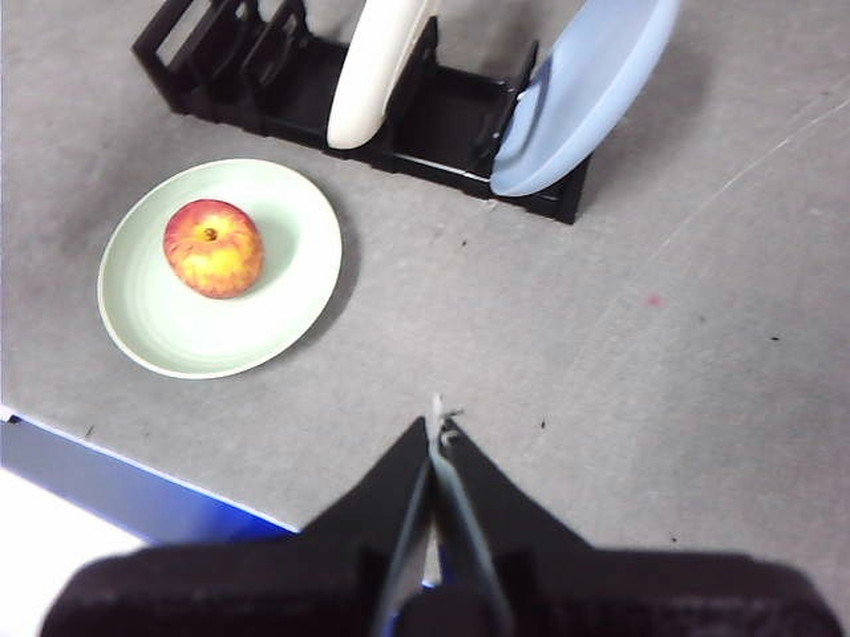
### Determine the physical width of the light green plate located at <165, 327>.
Maybe 7.8 inches.

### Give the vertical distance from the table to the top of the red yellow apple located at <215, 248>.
It reaches 2.7 inches.

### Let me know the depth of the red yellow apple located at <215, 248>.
Somewhere near 17.3 inches.

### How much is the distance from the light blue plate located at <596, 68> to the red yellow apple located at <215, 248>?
I'd say 12.4 inches.

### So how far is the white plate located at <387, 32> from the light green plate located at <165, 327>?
They're about 11.2 inches apart.

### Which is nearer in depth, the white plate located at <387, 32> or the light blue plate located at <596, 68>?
The white plate is in front.

